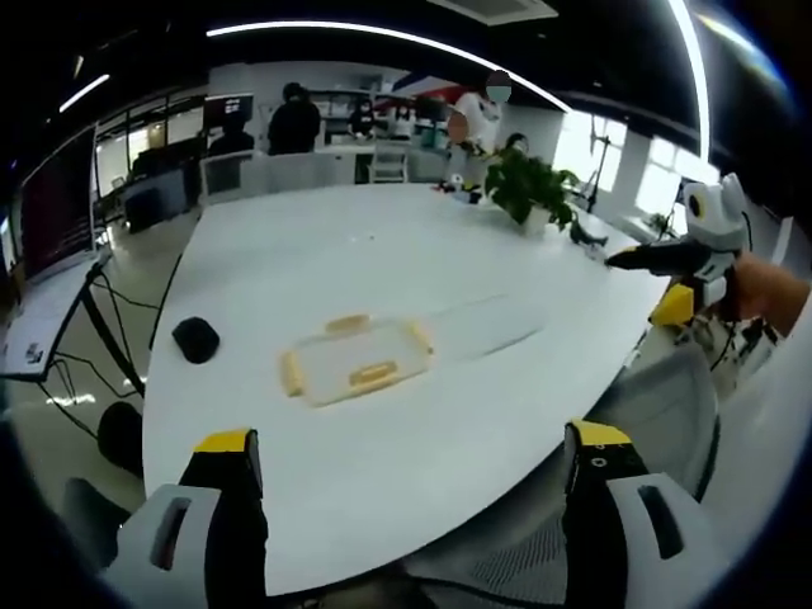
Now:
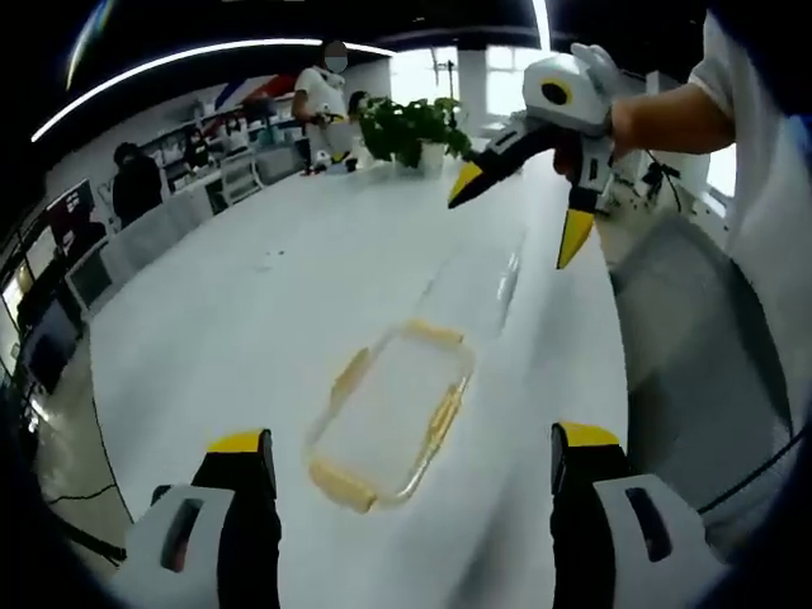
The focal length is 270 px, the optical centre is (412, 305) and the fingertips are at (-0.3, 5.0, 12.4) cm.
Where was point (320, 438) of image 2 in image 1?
[304, 346]
